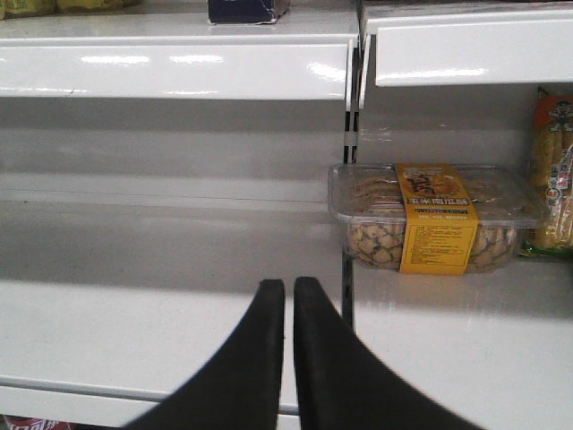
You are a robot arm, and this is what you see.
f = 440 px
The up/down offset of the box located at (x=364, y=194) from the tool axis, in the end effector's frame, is 111 mm down.
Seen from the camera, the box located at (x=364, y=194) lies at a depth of 528 mm.
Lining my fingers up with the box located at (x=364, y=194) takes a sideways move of 99 mm to the right.
